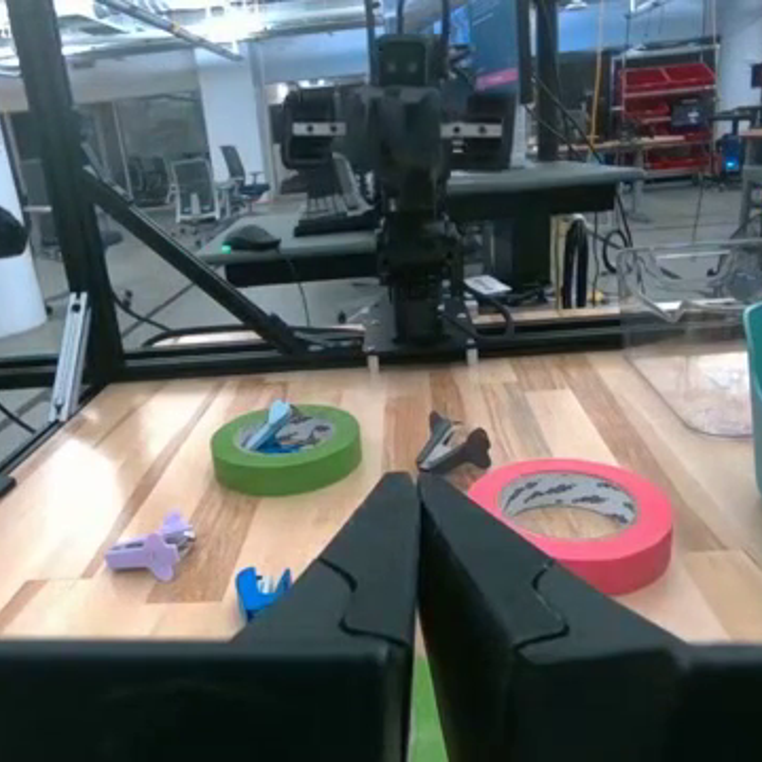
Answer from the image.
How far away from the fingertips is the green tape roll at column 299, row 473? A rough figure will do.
0.40 meters.
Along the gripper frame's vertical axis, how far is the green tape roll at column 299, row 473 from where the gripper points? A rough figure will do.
Down by 0.18 meters.
